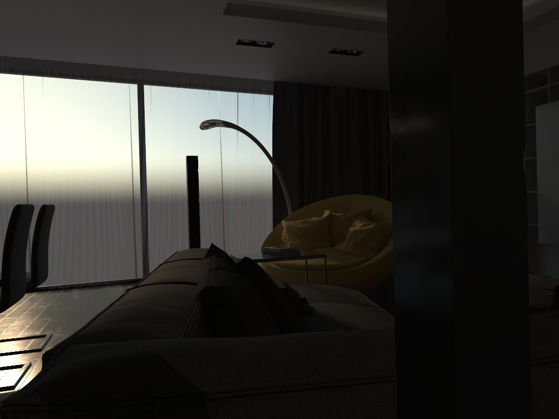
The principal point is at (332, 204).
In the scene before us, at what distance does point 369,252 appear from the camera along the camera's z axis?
4.45 meters

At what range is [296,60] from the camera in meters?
5.30

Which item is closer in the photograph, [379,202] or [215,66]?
[379,202]

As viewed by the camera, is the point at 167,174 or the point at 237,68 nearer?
the point at 237,68

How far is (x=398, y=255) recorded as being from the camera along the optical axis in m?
0.44

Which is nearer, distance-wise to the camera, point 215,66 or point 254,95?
point 215,66

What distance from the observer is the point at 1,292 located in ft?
8.22

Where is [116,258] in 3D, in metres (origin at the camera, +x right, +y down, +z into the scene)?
(-2.61, 0.65, 5.79)

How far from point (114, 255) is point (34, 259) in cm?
273

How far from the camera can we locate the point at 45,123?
5395mm

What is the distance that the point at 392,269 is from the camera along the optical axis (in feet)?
14.4

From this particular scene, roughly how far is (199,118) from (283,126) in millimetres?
1086

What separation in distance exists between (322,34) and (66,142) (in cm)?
326

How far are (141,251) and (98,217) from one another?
632mm

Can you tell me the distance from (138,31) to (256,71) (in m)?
1.62

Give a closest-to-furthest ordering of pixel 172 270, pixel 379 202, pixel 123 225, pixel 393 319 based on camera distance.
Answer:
pixel 172 270 → pixel 393 319 → pixel 379 202 → pixel 123 225

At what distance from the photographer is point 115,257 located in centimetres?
579

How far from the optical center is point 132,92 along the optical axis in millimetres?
5870

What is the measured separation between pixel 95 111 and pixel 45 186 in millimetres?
1043

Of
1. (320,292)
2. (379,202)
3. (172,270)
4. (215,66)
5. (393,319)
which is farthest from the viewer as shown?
(215,66)

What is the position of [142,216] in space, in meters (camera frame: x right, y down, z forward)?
(-2.35, 0.15, 5.93)

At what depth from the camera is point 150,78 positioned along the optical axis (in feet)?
19.5

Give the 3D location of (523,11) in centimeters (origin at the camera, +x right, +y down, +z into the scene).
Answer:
(172, -174, 432)
